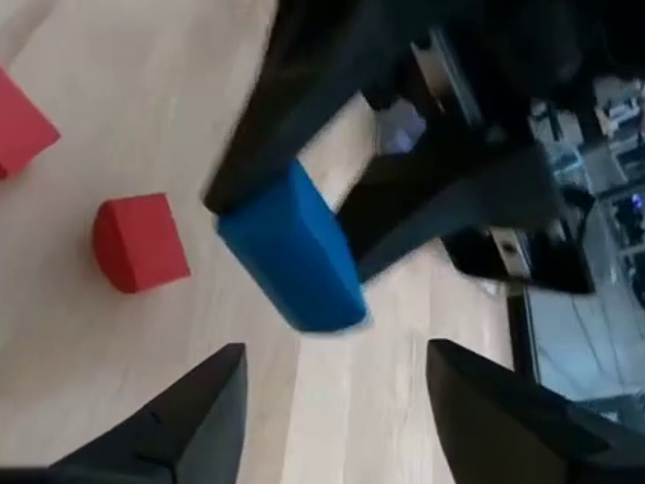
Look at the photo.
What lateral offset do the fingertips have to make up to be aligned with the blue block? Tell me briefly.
I'd say 9 mm left.
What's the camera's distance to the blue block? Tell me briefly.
Roughly 97 mm from the viewpoint.
